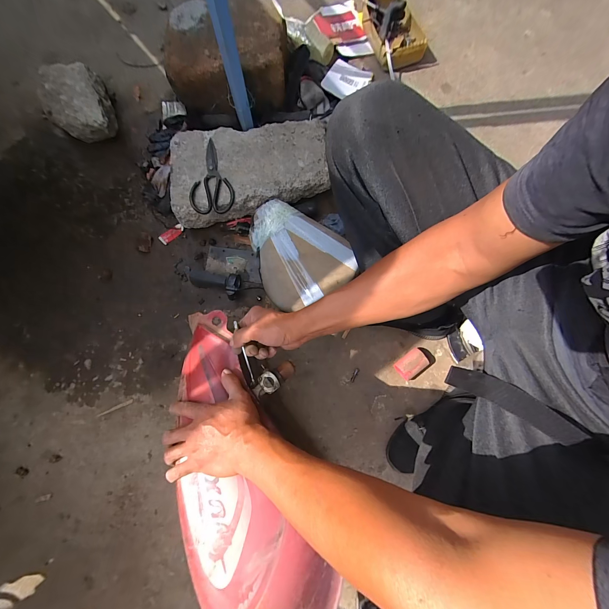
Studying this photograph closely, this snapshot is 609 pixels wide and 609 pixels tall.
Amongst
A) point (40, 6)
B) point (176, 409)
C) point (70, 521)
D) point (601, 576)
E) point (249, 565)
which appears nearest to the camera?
point (601, 576)

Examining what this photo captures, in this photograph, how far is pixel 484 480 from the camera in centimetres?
28.7

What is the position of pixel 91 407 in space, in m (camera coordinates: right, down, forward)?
(-0.507, 0.246, 0.649)

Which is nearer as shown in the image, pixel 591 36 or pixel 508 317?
pixel 508 317

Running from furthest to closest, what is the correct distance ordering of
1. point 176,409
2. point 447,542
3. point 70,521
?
point 70,521 > point 176,409 > point 447,542

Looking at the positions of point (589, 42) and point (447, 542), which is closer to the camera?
point (447, 542)

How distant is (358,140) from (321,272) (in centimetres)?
29.0

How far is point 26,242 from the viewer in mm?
712

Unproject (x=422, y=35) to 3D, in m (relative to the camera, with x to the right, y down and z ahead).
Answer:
(0.321, -0.736, 0.744)

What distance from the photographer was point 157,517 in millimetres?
599

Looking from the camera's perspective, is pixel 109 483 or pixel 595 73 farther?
pixel 595 73

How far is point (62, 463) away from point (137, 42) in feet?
3.603

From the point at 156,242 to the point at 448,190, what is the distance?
69.4cm

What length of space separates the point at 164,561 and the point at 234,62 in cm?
107.2

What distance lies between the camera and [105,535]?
58.9 centimetres

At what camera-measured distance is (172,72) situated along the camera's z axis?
0.628m

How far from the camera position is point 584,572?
130 mm

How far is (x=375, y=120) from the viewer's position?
1.047 feet

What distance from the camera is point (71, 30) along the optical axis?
728mm

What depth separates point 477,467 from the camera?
297mm

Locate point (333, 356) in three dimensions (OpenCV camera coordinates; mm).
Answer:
(72, 129, 674)

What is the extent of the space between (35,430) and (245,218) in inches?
27.92

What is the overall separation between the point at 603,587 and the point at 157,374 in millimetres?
739
